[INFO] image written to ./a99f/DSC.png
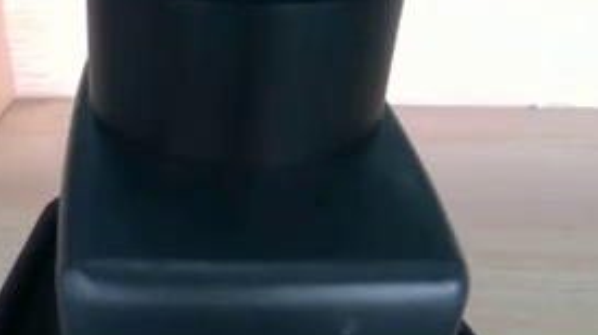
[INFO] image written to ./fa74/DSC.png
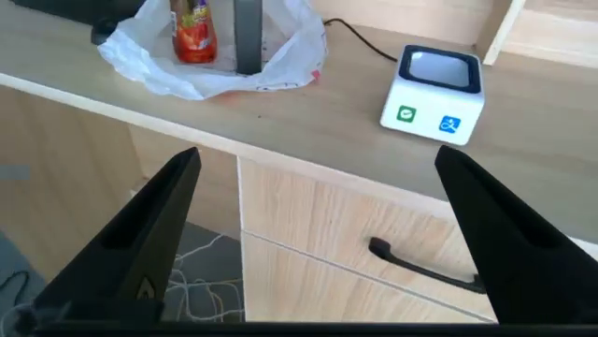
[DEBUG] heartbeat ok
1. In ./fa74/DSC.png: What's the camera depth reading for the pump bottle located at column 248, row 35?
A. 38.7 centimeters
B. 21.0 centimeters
A.
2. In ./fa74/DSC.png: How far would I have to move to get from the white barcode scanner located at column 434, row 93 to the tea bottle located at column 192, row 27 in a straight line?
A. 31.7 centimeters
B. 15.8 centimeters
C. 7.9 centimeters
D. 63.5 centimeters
A.
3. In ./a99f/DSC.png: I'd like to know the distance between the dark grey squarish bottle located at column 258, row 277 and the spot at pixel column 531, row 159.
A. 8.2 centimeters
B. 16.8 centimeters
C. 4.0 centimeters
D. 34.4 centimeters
D.
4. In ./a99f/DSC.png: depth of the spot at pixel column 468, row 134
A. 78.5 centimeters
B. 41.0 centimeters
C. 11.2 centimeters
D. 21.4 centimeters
B.
